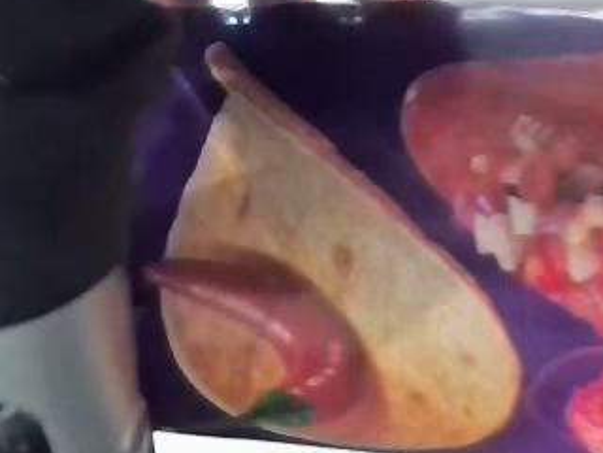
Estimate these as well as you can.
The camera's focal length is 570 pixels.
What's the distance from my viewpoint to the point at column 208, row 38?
About 8.0 centimetres.
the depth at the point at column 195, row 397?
About 9.0 centimetres.
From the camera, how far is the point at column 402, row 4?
About 8.4 centimetres.
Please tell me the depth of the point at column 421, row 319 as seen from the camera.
About 8.9 centimetres.
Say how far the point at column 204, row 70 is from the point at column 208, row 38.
About 0.5 centimetres.
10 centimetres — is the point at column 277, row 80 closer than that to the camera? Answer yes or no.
Yes.
